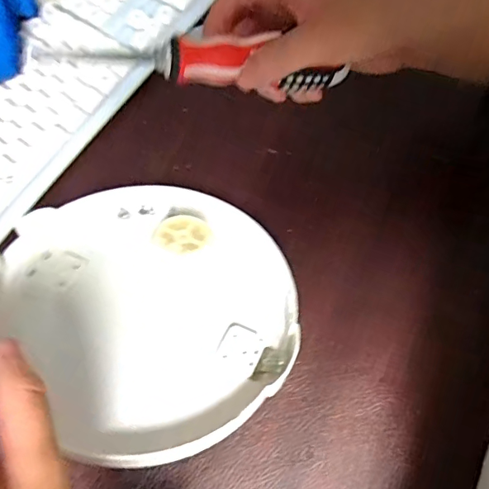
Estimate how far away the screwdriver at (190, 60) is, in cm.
27.0
